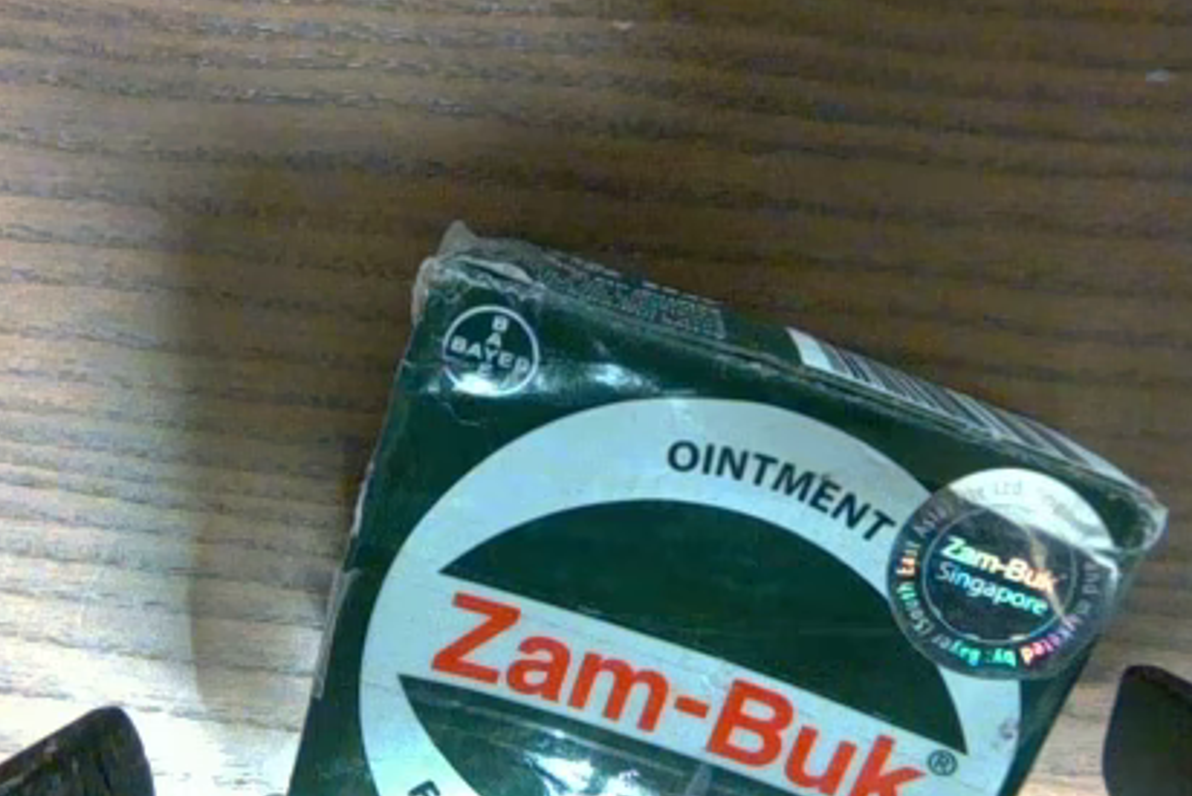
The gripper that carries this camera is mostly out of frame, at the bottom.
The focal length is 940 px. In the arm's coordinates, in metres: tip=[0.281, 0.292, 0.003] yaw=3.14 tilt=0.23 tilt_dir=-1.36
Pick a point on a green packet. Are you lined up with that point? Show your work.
Green packet: at (739, 571)
Where the gripper would land: (602, 780)
Gap right in the picture ≈ 0.012 m
Gap up in the picture ≈ 0.025 m
Picture right, in the arm's axes = (cos(yaw), sin(yaw)) = (cos(3.14), sin(3.14)) = (-1.000, 0.002)
Picture up, in the arm's axes = (-sin(yaw), cos(yaw)) = (-0.002, -1.000)
Move = gap right · picture right + gap up · picture up = 0.012 · (-1.000, 0.002) + 0.025 · (-0.002, -1.000) = (-0.012, -0.025) m
Target = tip + move = (0.281, 0.292) + (-0.012, -0.025) = (0.269, 0.267) m
Length of the move = √((-0.012)² + (-0.025)²) = 0.028 m
Lined up (within 0.02 m)? 0.028 ≥ 0.02, so no
